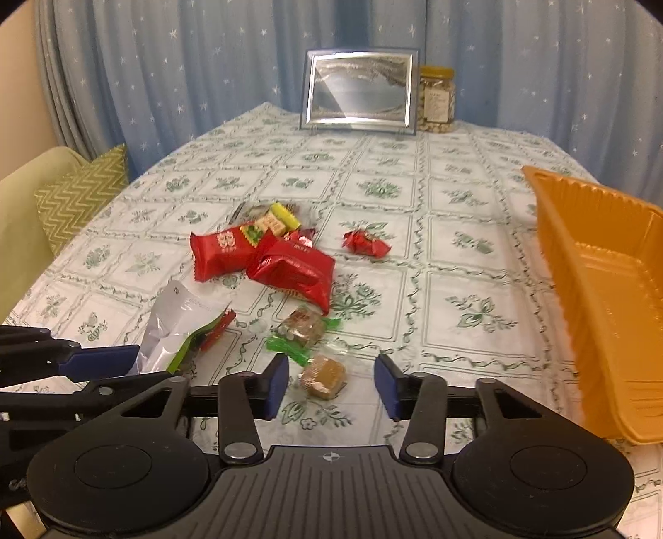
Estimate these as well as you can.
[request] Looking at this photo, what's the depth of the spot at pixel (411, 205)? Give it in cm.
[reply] About 31.3cm.
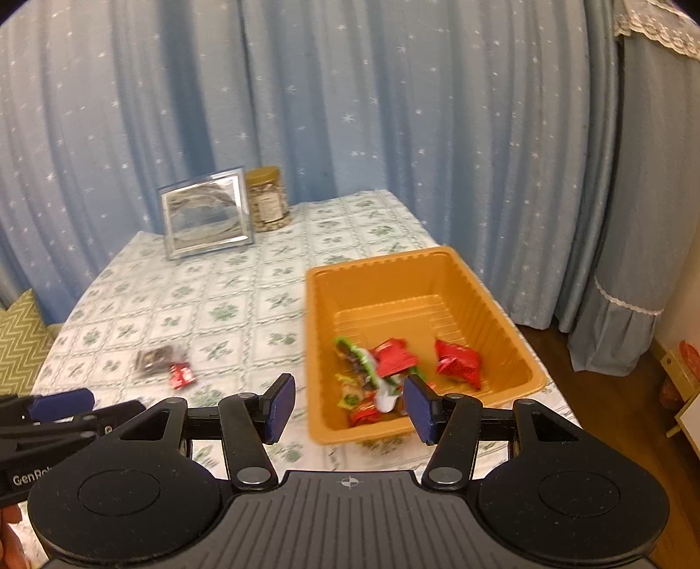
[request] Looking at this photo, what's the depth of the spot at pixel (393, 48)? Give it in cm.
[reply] About 70.4cm.
